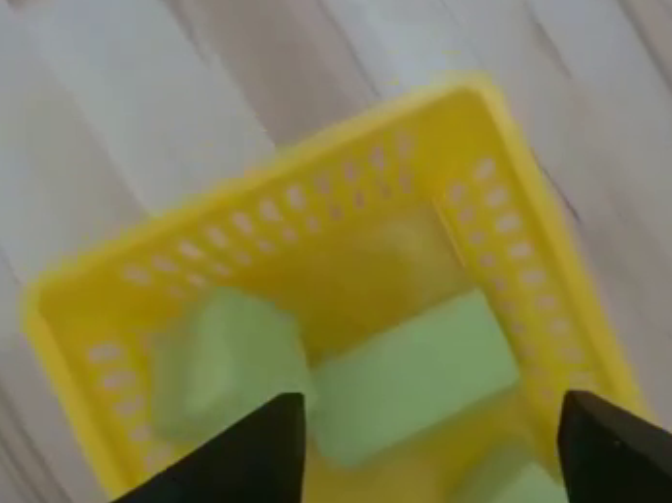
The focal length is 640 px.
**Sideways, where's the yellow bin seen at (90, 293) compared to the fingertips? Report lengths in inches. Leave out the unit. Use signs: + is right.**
-3.0

